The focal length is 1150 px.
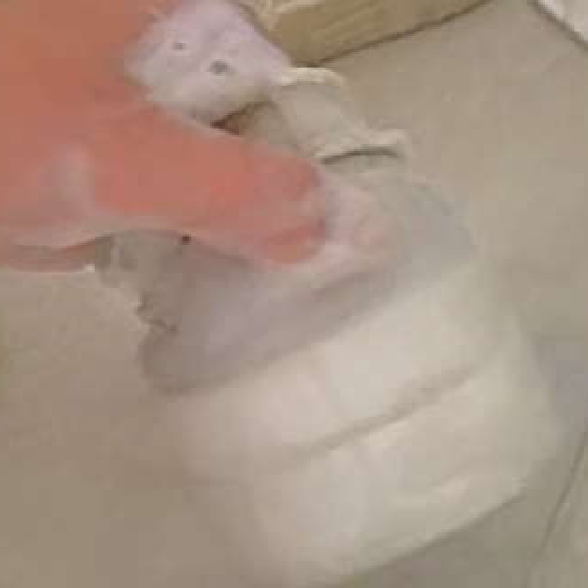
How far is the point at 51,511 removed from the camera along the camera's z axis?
48.0cm

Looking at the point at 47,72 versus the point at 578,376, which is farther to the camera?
the point at 578,376

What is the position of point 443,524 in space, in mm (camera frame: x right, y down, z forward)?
(30, 45, 231)

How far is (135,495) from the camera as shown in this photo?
480mm

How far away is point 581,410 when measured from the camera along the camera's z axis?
45.9cm

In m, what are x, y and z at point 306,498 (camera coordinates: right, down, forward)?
(0.003, 0.040, 0.233)

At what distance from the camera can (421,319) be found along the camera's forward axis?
238mm

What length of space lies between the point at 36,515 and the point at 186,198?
11.32 inches

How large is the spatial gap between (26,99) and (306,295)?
0.227ft

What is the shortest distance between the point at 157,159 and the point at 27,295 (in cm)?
27.7

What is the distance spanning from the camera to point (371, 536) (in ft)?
0.763

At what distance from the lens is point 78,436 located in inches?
19.10

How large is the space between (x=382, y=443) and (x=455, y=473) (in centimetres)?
1.6

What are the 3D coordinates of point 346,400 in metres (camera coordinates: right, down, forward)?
(0.011, 0.021, 0.234)

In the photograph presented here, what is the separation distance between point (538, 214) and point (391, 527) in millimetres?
286

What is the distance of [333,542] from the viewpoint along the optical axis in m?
0.234

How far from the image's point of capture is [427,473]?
23.1 centimetres

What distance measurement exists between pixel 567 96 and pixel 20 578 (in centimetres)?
31.0

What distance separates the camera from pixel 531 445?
24.2 centimetres
